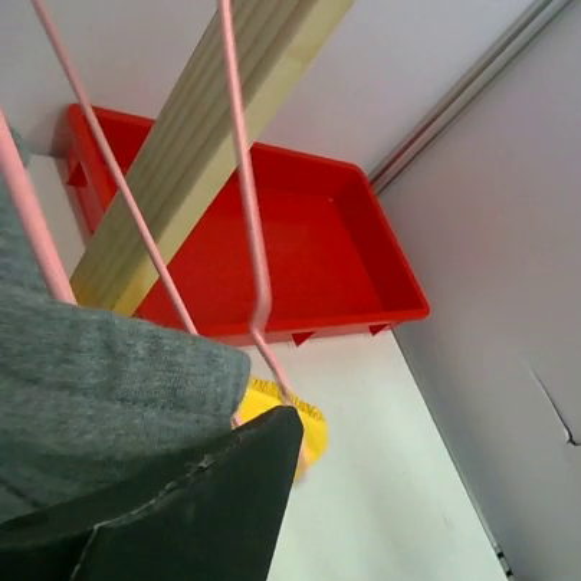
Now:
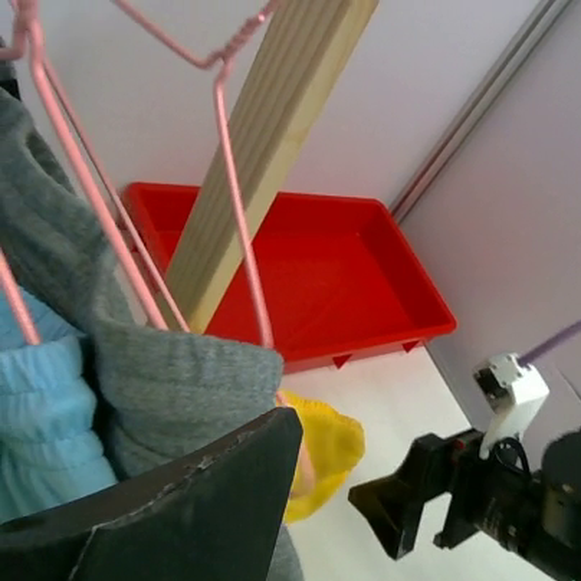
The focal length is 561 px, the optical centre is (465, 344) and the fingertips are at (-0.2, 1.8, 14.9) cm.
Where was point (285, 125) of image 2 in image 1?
[289, 35]
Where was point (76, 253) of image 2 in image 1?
out of view
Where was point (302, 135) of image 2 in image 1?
[309, 55]
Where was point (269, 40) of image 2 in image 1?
out of view
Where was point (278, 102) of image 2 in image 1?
[279, 9]
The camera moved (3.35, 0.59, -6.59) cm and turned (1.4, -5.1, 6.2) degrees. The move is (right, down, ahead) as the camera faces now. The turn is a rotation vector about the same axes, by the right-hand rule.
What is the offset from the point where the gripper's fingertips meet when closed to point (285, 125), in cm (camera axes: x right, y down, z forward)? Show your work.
Match in image 1: (289, 35)
Lens distortion: small
Corrected for the turn = (289, 35) rotated by (-1.4, 5.1, -6.2) degrees = (314, 77)
Disparity in y = 77 - 125 = -48 px
Pixels from centre = 77 - 344 = -267 px
Depth = (focal length * move down - pixels from centre * move ahead) / disparity = (561 * 0.59 - (-267) * (-6.59)) / (-48) = (330.99 - 1759.53) / (-48) = -1428.54 / (-48) = 29.8 cm
Right of the camera = (x - centre x) * depth / focal length = (285 - 465) * 29.8 / 561 = -9.6 cm
Down from the camera = (y - centre y) * depth / focal length = (125 - 344) * 29.8 / 561 = -11.6 cm
From the fingertips = (right, down, depth) - fingertips = (-9.6, -11.6, 29.8) - (-0.2, 1.8, 14.9) = (-9.4, -13.4, 14.9) cm
Is that point where the fingertips would close? no
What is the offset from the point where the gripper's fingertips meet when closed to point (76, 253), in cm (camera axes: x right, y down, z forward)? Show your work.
Match in image 1: out of view, so can't triangulate
Depth by eye ~ 24.9 cm
Right of the camera = (x - centre x) * depth / focal length = (76 - 465) * 24.9 / 561 = -17.3 cm
Down from the camera = (y - centre y) * depth / focal length = (253 - 344) * 24.9 / 561 = -4.0 cm
From the fingertips = (right, down, depth) - fingertips = (-17.3, -4.0, 24.9) - (-0.2, 1.8, 14.9) = (-17.1, -5.8, 10.0) cm
Is that point where the fingertips would close? no
